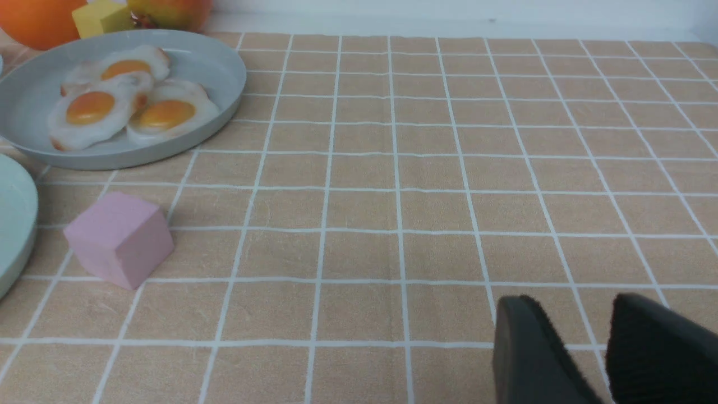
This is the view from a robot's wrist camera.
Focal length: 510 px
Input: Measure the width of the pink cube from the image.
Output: 5.2 cm
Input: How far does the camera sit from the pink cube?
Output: 26.0 cm
